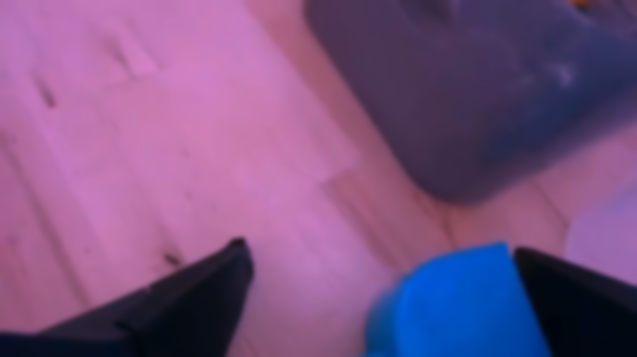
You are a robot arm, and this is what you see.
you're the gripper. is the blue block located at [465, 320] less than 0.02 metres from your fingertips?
No.
